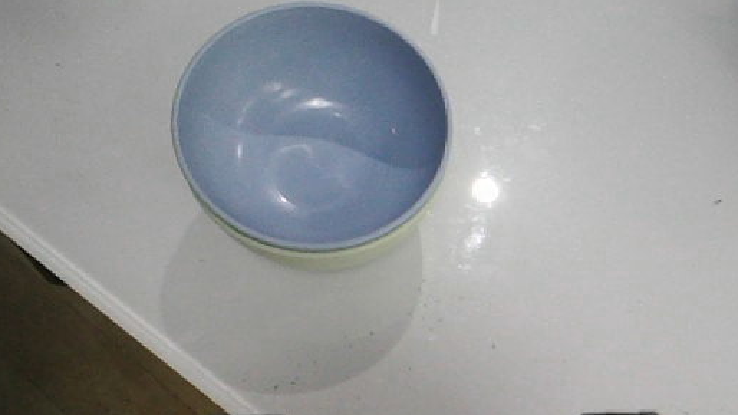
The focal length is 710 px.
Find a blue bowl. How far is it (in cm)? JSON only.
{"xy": [312, 114], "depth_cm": 39.9}
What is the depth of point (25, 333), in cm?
125.0
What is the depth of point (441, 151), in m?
0.351
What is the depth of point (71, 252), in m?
0.389
